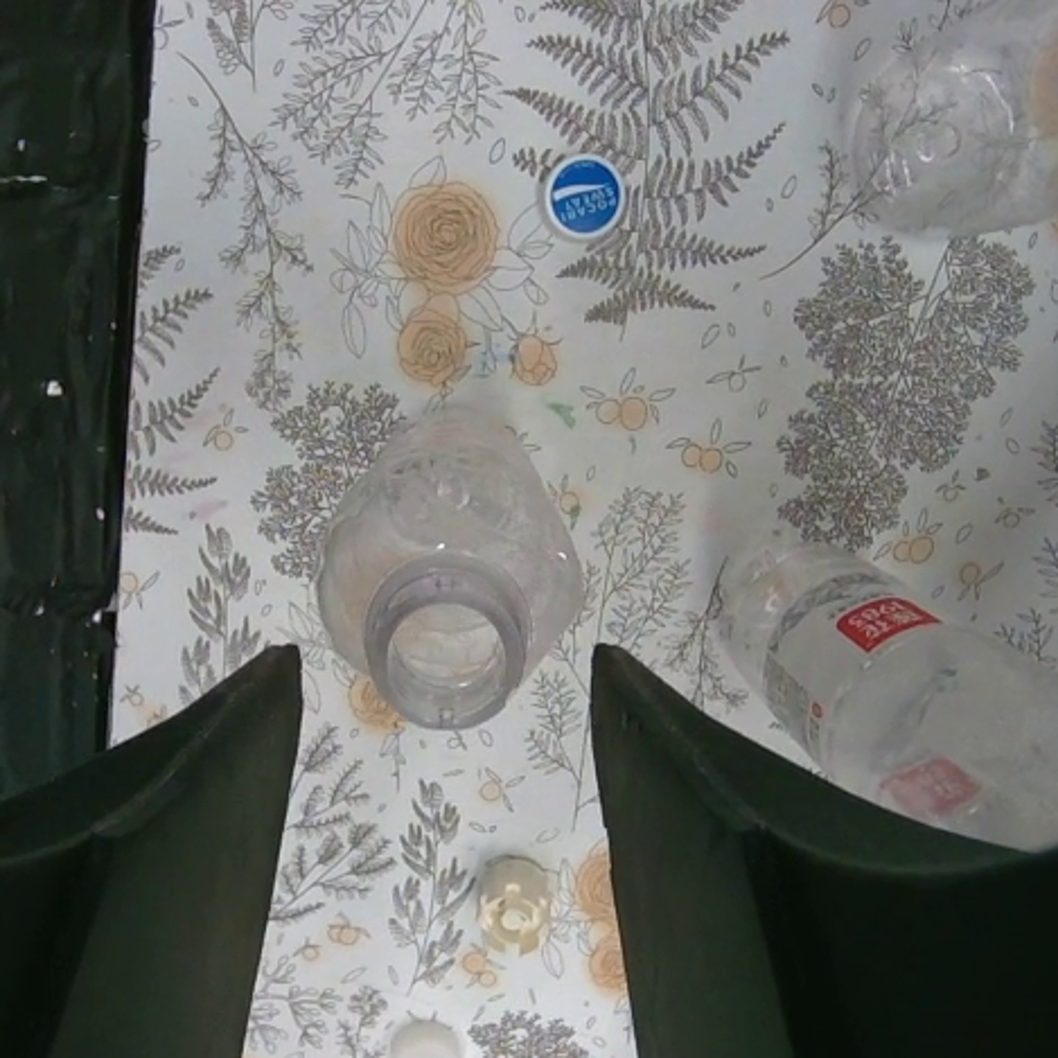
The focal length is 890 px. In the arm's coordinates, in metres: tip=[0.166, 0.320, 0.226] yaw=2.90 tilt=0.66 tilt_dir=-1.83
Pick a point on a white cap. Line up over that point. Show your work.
White cap: at (422, 1047)
Going straight down, the gripper lands at: (444, 653)
Error right in the picture ≈ -0.013 m
Error up in the picture ≈ -0.273 m
Picture right, in the arm's axes = (cos(yaw), sin(yaw)) = (cos(2.90), sin(2.90)) = (-0.971, 0.239)
Picture up, in the arm's axes = (-sin(yaw), cos(yaw)) = (-0.239, -0.971)
Move = error right · picture right + error up · picture up = -0.013 · (-0.971, 0.239) + (-0.273) · (-0.239, -0.971) = (0.078, 0.262) m
New position = tip + move = (0.166, 0.320) + (0.078, 0.262) = (0.244, 0.582) m
Distance to move = √(0.078² + 0.262²) = 0.273 m
Lined up before moving (within 0.02 m)? 0.273 ≥ 0.02, so no
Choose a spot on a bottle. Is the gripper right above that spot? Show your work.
Bottle: at (919, 711)
Going straight down, the gripper lands at: (444, 653)
Error right in the picture ≈ 0.123 m
Error up in the picture ≈ -0.040 m
Picture right, in the arm's axes = (cos(yaw), sin(yaw)) = (cos(2.90), sin(2.90)) = (-0.971, 0.239)
Picture up, in the arm's axes = (-sin(yaw), cos(yaw)) = (-0.239, -0.971)
Move = error right · picture right + error up · picture up = 0.123 · (-0.971, 0.239) + (-0.040) · (-0.239, -0.971) = (-0.110, 0.068) m
New position = tip + move = (0.166, 0.320) + (-0.110, 0.068) = (0.056, 0.388) m
Distance to move = √((-0.110)² + 0.068²) = 0.129 m
Lined up (within 0.02 m)? 0.129 ≥ 0.02, so no
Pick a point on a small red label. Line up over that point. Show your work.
Small red label: at (930, 788)
Going straight down, the gripper lands at: (444, 653)
Error right in the picture ≈ 0.119 m
Error up in the picture ≈ -0.053 m
Picture right, in the arm's axes = (cos(yaw), sin(yaw)) = (cos(2.90), sin(2.90)) = (-0.971, 0.239)
Picture up, in the arm's axes = (-sin(yaw), cos(yaw)) = (-0.239, -0.971)
Move = error right · picture right + error up · picture up = 0.119 · (-0.971, 0.239) + (-0.053) · (-0.239, -0.971) = (-0.103, 0.080) m
New position = tip + move = (0.166, 0.320) + (-0.103, 0.080) = (0.063, 0.400) m
Distance to move = √((-0.103)² + 0.080²) = 0.130 m
Lined up before moving (within 0.02 m)? 0.130 ≥ 0.02, so no
